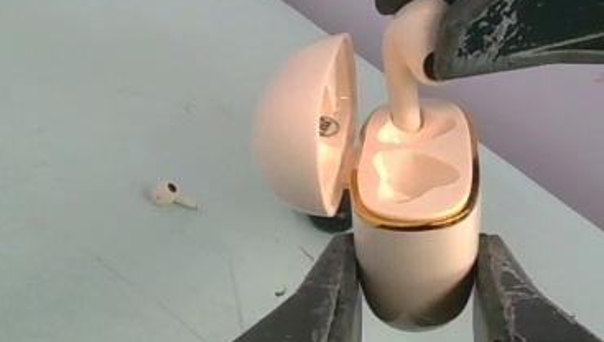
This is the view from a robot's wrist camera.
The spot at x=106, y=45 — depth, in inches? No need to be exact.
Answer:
Depth: 26 inches.
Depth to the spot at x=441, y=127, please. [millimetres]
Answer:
It's 129 millimetres away.
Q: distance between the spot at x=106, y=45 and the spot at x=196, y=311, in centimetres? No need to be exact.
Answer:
Around 32 centimetres, point to point.
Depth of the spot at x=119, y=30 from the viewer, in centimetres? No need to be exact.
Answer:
Depth: 69 centimetres.
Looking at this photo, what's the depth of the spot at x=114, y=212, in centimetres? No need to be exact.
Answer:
That's 48 centimetres.
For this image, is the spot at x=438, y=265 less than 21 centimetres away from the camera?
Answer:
Yes.
